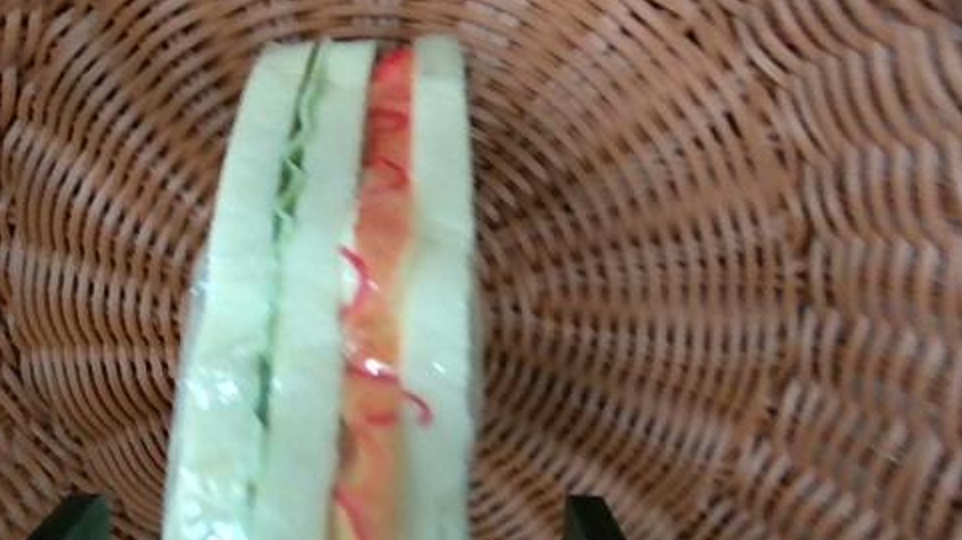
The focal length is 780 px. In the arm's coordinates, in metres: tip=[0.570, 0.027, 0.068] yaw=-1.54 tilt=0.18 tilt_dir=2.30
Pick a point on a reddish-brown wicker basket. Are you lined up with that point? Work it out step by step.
Reddish-brown wicker basket: pixel (755, 171)
Going straight down, the gripper lands at: (381, 393)
Offset right in the image: about 0.093 m
Offset up in the image: about 0.062 m
Image right, in the arm's axes = (cos(yaw), sin(yaw)) = (cos(-1.54), sin(-1.54)) = (0.031, -1.000)
Image up, in the arm's axes = (-sin(yaw), cos(yaw)) = (1.000, 0.031)
Move = offset right * image right + offset up * image up = 0.093 * (0.031, -1.000) + 0.062 * (1.000, 0.031) = (0.065, -0.091) m
Goal = tip + move = (0.570, 0.027) + (0.065, -0.091) = (0.635, -0.064) m
Length of the move = sqrt(0.065^2 + (-0.091)^2) = 0.112 m
Lined up (within 0.02 m)? 0.112 >= 0.02, so no
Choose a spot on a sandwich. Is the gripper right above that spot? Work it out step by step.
Sandwich: pixel (335, 431)
Going straight down, the gripper lands at: (381, 393)
Offset right in the image: about 0.005 m, ignoring height (the point only appears left of the landing spot because of the viewpoint)
Offset up in the image: about 0.032 m, ignoring height (the point only appears below the landing spot because of the viewpoint)
Image right, in the arm's axes = (cos(yaw), sin(yaw)) = (cos(-1.54), sin(-1.54)) = (0.031, -1.000)
Image up, in the arm's axes = (-sin(yaw), cos(yaw)) = (1.000, 0.031)
Move = offset right * image right + offset up * image up = 0.005 * (0.031, -1.000) + 0.032 * (1.000, 0.031) = (0.032, -0.004) m
Goal = tip + move = (0.570, 0.027) + (0.032, -0.004) = (0.602, 0.023) m
Length of the move = sqrt(0.032^2 + (-0.004)^2) = 0.032 m
Lined up (within 0.02 m)? 0.032 >= 0.02, so no
